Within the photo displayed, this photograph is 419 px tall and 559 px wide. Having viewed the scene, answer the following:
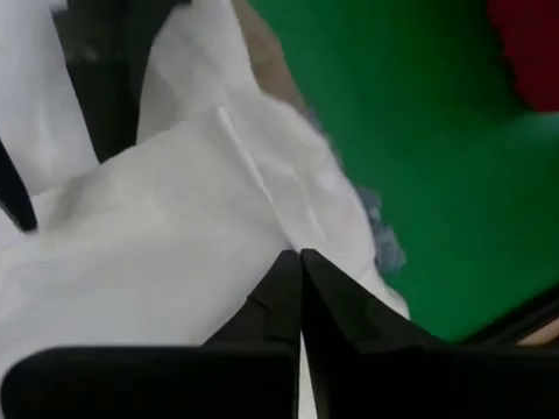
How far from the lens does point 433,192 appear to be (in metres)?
0.360

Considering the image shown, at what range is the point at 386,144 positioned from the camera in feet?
1.124

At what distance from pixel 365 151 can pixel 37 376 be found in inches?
12.86

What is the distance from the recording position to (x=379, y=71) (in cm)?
33.5

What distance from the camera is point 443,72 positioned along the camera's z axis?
35.1 cm

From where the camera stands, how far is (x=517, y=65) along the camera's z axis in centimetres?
34.7

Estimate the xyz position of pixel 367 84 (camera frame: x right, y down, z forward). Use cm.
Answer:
(7.6, -11.0, 33.3)

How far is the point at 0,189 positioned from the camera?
0.125 metres

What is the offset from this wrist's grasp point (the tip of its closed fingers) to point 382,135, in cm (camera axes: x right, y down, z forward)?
(8.6, -8.5, 23.1)

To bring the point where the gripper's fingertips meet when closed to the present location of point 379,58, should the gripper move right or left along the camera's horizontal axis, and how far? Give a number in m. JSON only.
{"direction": "right", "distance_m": 0.082}

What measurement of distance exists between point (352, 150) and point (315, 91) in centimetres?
6.1

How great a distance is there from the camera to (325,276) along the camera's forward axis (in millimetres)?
86

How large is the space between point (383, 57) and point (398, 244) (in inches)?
6.64

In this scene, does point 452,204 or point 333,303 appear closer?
point 333,303

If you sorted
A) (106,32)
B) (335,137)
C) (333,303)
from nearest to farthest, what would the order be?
1. (333,303)
2. (106,32)
3. (335,137)

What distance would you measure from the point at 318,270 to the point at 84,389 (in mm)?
62

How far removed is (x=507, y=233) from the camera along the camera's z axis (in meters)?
0.386

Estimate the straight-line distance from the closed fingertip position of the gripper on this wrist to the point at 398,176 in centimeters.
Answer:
26.5

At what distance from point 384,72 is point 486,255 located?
20.5 centimetres

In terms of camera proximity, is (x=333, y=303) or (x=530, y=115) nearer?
(x=333, y=303)

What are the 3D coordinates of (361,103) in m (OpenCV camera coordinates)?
(0.071, -0.093, 0.333)

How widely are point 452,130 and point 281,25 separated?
0.185 meters

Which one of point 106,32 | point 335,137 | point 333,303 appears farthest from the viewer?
point 335,137

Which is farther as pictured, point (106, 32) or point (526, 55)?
point (526, 55)

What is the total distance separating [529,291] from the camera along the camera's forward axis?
15.69 inches

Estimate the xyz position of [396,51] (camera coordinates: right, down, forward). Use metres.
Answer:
(0.103, -0.140, 0.338)

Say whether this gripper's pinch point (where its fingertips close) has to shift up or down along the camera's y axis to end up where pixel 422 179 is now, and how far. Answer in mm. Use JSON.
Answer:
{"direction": "up", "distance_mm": 47}
